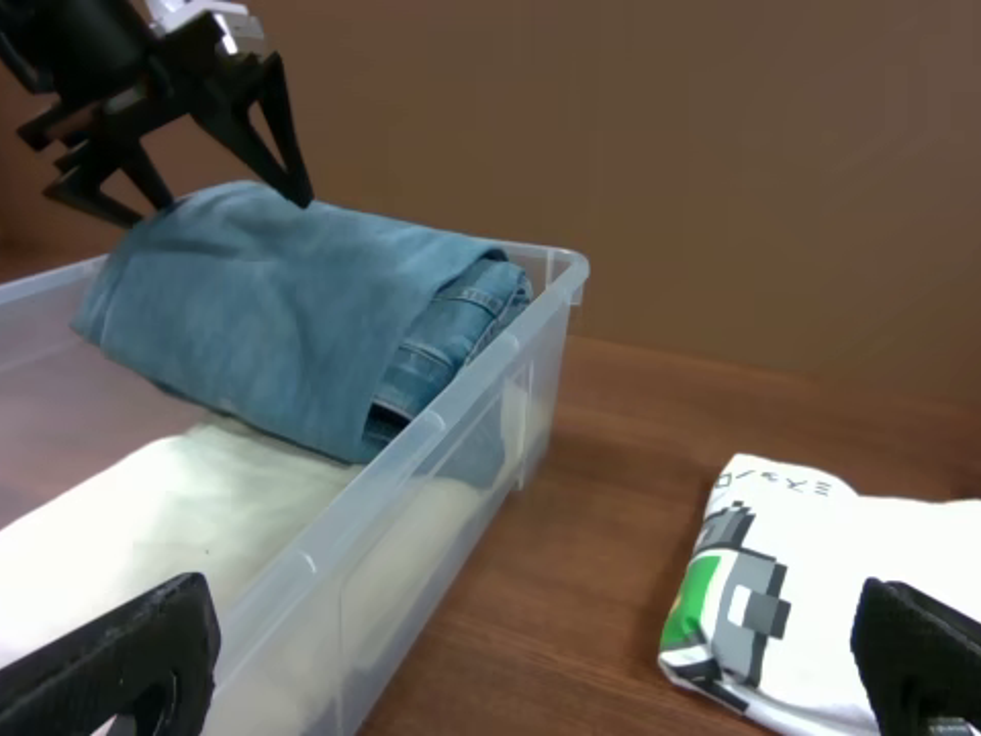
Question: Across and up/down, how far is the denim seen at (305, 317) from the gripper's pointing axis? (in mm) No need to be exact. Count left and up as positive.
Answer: [131, -50]

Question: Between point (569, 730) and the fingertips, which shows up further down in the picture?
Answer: point (569, 730)

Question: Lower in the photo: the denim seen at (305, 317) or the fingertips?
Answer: the fingertips

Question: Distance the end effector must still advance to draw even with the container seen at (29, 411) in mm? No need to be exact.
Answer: 241

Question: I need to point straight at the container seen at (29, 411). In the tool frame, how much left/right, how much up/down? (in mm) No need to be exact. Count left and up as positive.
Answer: [286, -100]

